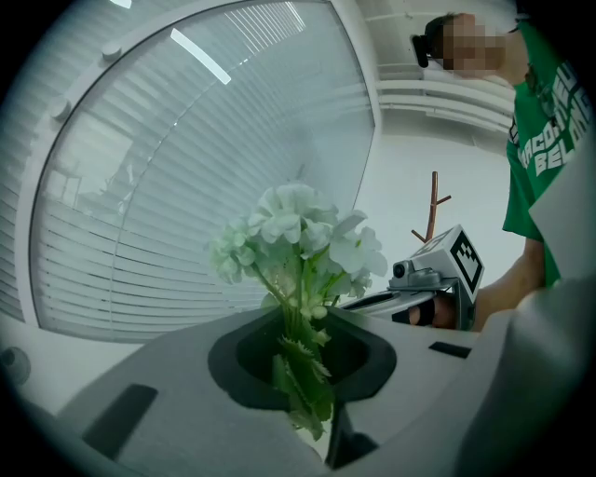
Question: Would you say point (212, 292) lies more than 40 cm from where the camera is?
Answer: nope

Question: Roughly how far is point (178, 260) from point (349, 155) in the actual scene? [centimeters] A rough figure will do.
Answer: Somewhere around 88 cm.

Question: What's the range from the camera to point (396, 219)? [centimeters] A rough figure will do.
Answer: It's about 85 cm away.

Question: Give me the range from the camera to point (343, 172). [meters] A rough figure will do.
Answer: Looks like 0.69 m.

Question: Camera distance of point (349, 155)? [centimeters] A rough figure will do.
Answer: 71 cm from the camera.

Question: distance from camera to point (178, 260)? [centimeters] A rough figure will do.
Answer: Point (178, 260) sits about 22 cm away.

